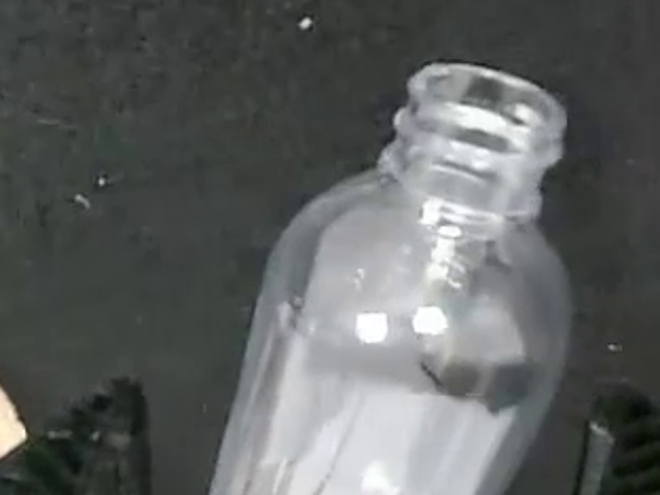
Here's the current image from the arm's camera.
Estimate the distance from the camera to the point at (13, 288). Measure in centimetres.
16.6

At what distance from the camera does the point at (58, 405) appear? Measure in centimetres.
18.0

40 cm — is the point at (178, 278) closer than that to the camera? Answer yes or no.
Yes

Where along the depth axis is the point at (106, 123), counting from the camera? Measure in centimetres.
14.8

Report the point-to-point distance between the point at (656, 252) and the point at (178, 278). Measure in centimetres.
7.4

How far is the point at (656, 252) from me, looking through this camera? Measure in centimetres.
15.0

What's the z-distance of the point at (578, 221) from the camera? Measure in centimetres.
14.8

Give me the direct distance from the point at (58, 405) to the point at (599, 185). Measure in centimetres.
10.5

